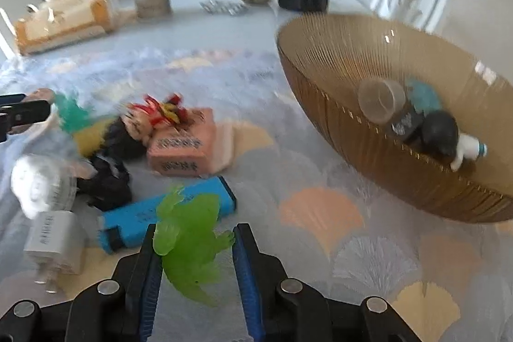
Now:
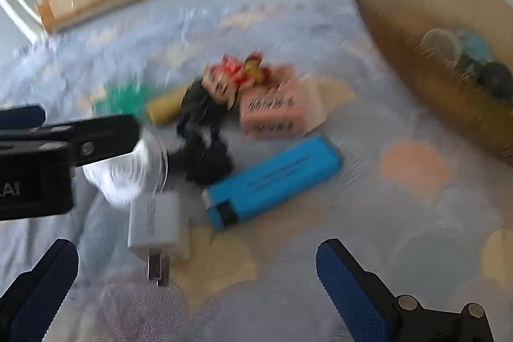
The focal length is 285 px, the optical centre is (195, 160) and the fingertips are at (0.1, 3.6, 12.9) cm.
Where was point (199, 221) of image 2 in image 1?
[93, 242]
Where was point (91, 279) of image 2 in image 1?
[0, 279]
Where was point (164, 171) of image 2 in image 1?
[71, 195]
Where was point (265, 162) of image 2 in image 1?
[161, 196]
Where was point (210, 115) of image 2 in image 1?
[129, 150]
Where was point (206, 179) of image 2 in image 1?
[105, 206]
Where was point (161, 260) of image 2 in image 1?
[49, 268]
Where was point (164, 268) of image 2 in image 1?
[52, 277]
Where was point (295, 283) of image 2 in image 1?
[166, 310]
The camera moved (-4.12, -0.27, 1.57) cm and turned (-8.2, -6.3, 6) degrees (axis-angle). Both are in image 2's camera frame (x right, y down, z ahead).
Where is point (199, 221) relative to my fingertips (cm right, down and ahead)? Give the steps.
In image 1: (93, 242)
Lens distortion: too large to triangulate
Estimated depth ≈ 15.8 cm
Right of the camera = (x - centre x) · depth / focal length = (199 - 195) · 15.8 / 285 = 0.2 cm
Down from the camera = (y - centre y) · depth / focal length = (221 - 160) · 15.8 / 285 = 3.4 cm
From the fingertips = (right, down, depth) - fingertips = (0.2, 3.4, 15.8) - (0.1, 3.6, 12.9) = (0.1, -0.2, 2.9) cm
Would closing now pinch that exact spot? no
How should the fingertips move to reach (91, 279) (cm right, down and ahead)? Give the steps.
In image 1: (0, 279)
Lens distortion: too large to triangulate
Estimated depth ≈ 14.8 cm
Right of the camera ≈ -6.0 cm
Down from the camera ≈ 7.0 cm
From the fingertips = (right, down, depth) - fingertips = (-6.0, 7.0, 14.8) - (0.1, 3.6, 12.9) = (-6.1, 3.4, 1.9) cm
Would closing now pinch that exact spot? no
